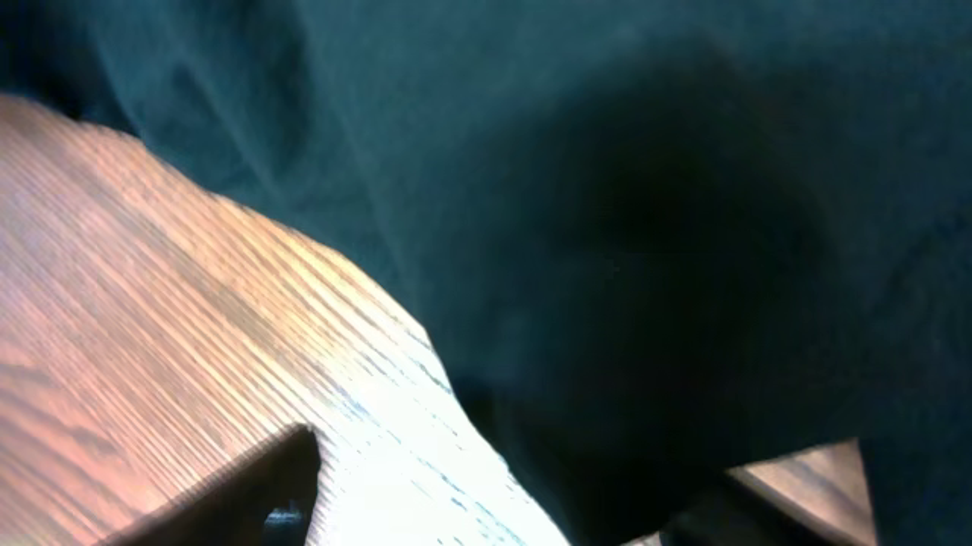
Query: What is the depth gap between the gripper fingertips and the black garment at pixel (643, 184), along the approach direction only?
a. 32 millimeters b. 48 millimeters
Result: a
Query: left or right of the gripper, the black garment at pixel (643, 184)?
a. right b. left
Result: a
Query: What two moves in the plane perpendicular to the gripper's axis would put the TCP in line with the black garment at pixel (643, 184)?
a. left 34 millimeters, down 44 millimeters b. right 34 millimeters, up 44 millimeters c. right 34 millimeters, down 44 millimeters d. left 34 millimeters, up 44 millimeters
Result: b
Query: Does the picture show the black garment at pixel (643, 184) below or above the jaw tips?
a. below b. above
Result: b
